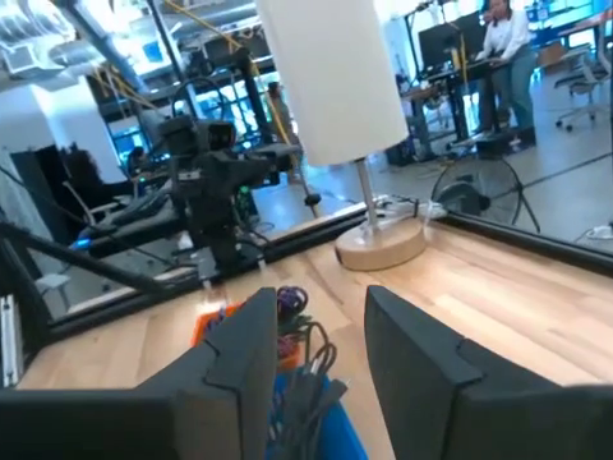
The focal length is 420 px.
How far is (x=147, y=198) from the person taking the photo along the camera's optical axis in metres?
1.476

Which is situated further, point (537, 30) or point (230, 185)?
point (537, 30)

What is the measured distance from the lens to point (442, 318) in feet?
1.513

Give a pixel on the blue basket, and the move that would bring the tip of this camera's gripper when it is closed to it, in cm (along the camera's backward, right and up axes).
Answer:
[318, 409], offset (-16.5, 0.3, -10.0)

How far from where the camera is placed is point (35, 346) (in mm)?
685

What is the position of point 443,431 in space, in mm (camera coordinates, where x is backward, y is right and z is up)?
(-66, 22, -32)

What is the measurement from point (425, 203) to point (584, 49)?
542.6 centimetres

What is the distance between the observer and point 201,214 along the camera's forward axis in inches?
28.45

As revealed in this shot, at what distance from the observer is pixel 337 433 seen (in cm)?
27.4

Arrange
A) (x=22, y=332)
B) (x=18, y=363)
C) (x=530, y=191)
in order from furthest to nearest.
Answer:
(x=530, y=191) > (x=22, y=332) > (x=18, y=363)

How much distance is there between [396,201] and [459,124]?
14.772 ft

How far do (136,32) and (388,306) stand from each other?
5367 millimetres

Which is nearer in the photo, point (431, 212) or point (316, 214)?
point (431, 212)

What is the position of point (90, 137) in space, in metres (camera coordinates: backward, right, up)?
(-4.715, -2.543, 1.088)

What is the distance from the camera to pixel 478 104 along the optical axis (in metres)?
4.640

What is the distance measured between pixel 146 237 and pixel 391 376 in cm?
127.4

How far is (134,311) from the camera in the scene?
733 mm

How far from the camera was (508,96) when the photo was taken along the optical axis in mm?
4431
